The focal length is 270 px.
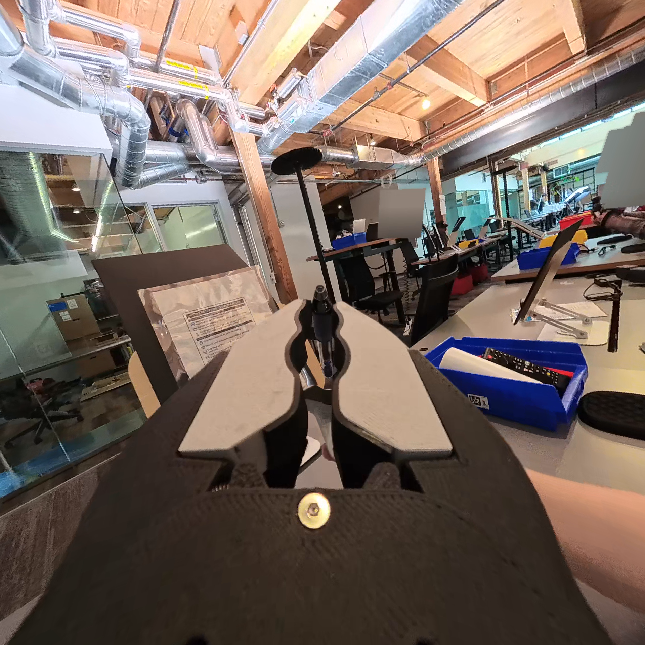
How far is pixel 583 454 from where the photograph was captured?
445 millimetres

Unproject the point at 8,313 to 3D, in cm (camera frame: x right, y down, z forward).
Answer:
(-493.4, -14.5, 425.3)

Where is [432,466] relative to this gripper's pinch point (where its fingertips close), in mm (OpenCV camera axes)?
(26, 41, -83)

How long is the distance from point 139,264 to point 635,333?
1.366m

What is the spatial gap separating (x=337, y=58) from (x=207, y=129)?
1613 mm

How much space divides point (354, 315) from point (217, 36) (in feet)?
12.773

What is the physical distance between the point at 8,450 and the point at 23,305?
103.52 inches

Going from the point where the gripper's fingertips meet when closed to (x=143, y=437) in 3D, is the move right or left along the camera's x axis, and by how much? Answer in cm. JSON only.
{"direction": "left", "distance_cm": 4.2}

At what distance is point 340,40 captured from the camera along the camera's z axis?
2275 mm

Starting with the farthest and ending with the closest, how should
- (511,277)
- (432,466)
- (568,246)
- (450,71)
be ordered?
1. (450,71)
2. (511,277)
3. (568,246)
4. (432,466)

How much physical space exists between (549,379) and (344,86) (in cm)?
301.1

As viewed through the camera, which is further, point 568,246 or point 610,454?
point 568,246

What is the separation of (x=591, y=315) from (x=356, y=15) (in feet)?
10.319

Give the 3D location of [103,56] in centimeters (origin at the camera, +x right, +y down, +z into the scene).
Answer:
(-151.7, -184.3, 187.8)

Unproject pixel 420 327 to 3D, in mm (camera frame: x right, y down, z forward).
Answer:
(495, 25, 1369)

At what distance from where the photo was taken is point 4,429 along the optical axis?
3.319 m

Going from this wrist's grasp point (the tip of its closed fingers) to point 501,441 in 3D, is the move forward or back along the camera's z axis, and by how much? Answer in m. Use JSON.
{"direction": "back", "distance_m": 0.078}

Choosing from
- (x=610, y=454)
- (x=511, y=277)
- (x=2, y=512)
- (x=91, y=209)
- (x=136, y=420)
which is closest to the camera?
(x=610, y=454)

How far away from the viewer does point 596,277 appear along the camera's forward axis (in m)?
1.428

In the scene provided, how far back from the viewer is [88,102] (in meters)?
1.976

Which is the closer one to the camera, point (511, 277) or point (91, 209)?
point (511, 277)

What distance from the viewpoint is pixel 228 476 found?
0.061m

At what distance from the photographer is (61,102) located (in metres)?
1.995

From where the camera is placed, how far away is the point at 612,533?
22.9cm

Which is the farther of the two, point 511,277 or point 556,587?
point 511,277

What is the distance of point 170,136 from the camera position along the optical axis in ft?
10.633

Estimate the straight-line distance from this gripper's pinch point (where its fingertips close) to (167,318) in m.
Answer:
0.435
